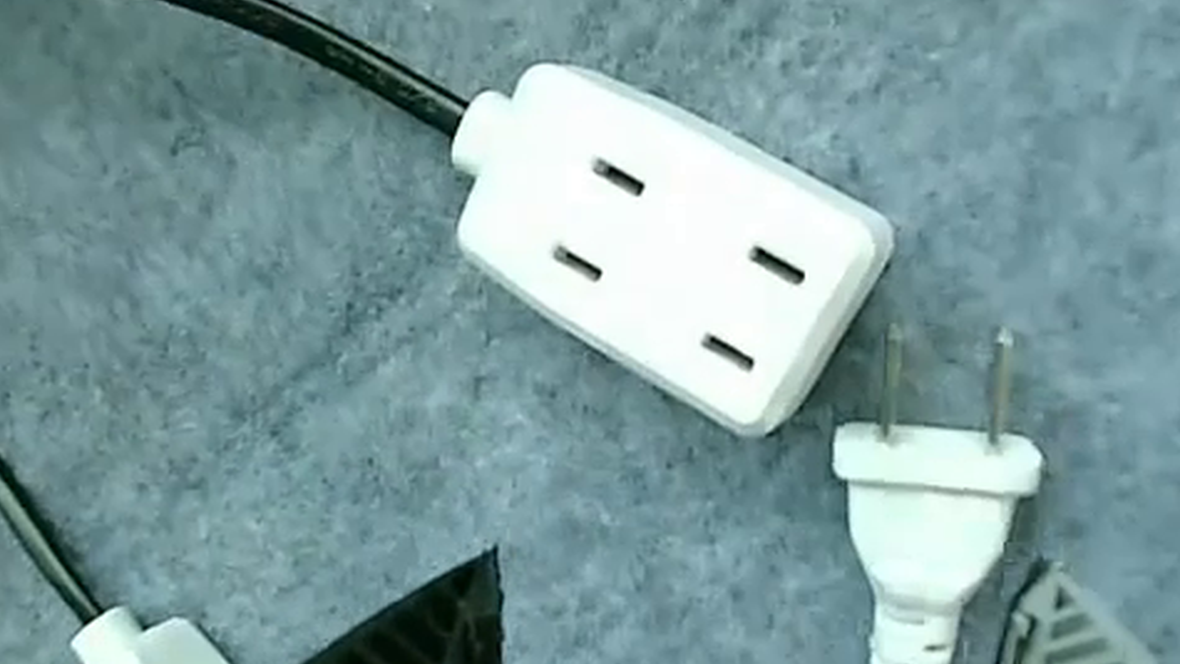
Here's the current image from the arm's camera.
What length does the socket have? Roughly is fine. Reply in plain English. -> The actual length of the socket is close to 6 cm.
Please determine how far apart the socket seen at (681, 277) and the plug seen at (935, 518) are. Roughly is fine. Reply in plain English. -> As the crow flies, the socket to the plug is 4 cm.
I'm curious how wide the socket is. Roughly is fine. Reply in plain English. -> For the socket, the width is 3 cm.
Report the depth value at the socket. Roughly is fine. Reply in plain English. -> The socket lies at roughly 14 cm from the camera.
